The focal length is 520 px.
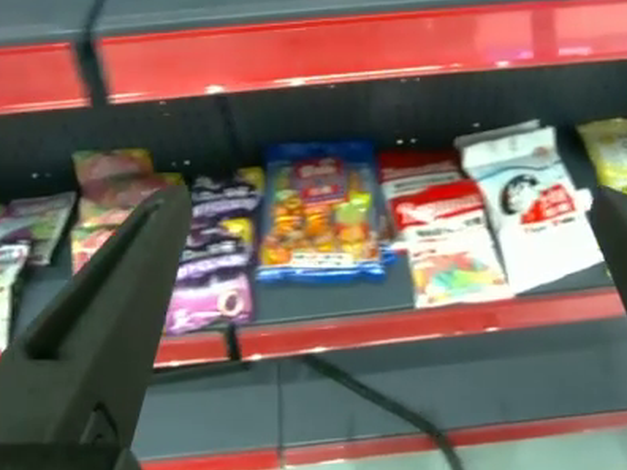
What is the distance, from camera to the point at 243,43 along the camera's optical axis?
1.077 feet

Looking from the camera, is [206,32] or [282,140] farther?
[282,140]

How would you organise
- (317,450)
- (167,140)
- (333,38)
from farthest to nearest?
(317,450) → (167,140) → (333,38)

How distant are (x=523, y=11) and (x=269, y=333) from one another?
1.558 feet

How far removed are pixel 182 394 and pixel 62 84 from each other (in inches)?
31.34

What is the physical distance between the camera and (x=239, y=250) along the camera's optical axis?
0.71 meters

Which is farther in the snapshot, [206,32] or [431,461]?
[431,461]

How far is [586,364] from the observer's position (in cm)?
97.8

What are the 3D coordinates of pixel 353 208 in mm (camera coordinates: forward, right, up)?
(715, 56, 36)

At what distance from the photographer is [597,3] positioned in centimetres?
31.3

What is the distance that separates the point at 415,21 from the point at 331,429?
32.02 inches

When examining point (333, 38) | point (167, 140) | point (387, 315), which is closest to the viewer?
point (333, 38)

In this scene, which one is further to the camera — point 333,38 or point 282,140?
point 282,140

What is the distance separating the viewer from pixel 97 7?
35.5 centimetres

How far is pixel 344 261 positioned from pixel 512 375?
0.52 metres

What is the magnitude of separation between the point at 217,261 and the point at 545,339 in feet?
2.25

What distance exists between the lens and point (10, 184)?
2.796 ft

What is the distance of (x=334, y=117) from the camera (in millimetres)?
769

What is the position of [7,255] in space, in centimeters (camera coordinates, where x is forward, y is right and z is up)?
(72.6, -40.5, -2.7)

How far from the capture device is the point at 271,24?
0.32m

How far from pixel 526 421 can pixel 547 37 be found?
0.81m

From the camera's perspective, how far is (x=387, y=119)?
2.547 feet

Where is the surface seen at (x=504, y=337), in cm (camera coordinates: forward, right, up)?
(102.2, 38.3, -20.7)
